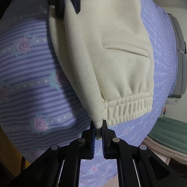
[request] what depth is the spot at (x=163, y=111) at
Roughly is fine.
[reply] 1.7m
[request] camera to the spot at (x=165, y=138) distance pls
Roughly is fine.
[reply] 1.0m
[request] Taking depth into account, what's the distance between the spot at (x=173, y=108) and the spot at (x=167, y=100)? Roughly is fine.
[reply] 0.3m
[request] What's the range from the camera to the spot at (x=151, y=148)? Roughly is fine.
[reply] 1.0m
